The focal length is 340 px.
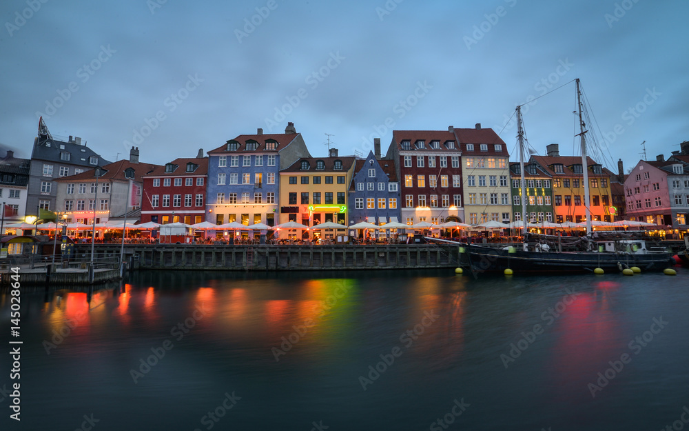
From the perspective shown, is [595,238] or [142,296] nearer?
[142,296]

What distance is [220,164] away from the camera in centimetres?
4947

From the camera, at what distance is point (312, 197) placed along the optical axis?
47.5 m

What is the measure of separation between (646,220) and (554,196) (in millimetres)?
15613

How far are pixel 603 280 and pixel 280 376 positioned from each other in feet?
95.7

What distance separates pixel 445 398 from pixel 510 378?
2482 mm

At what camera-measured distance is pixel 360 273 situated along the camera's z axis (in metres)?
34.6

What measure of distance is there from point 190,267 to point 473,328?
103ft

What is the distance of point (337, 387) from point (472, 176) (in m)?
45.7

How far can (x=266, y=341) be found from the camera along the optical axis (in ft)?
44.3

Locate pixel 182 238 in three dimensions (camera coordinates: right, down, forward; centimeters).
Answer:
(-1934, 272, 4044)

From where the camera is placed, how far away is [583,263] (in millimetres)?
31531

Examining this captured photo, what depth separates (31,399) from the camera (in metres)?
8.58

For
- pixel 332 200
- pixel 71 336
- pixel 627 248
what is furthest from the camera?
pixel 332 200

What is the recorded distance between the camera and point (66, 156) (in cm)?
5591

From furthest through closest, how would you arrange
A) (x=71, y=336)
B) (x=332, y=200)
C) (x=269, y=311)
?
(x=332, y=200), (x=269, y=311), (x=71, y=336)

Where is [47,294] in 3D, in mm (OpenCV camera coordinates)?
(-19821, 5295, 22578)

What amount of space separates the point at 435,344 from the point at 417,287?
43.1ft

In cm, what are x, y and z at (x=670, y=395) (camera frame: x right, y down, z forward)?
(843, 465, 873)

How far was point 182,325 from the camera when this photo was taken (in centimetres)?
1574

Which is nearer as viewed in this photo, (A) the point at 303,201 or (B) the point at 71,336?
(B) the point at 71,336

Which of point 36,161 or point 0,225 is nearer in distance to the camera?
point 0,225

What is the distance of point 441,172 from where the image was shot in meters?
49.1
